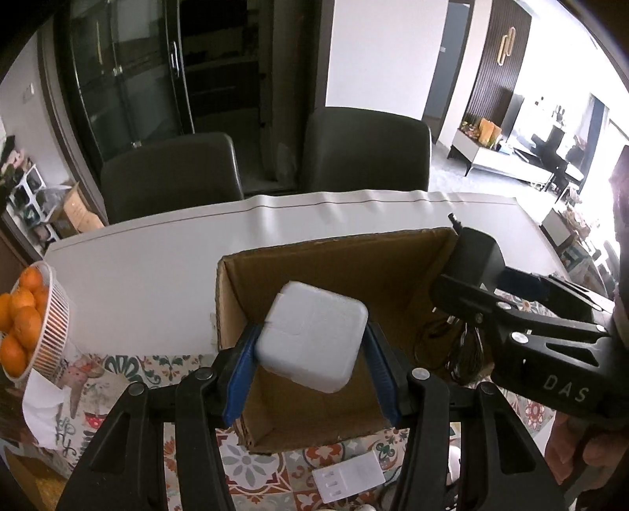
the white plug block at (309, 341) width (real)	4cm
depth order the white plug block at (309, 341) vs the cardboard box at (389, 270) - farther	the cardboard box
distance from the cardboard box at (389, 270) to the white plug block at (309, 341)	19cm
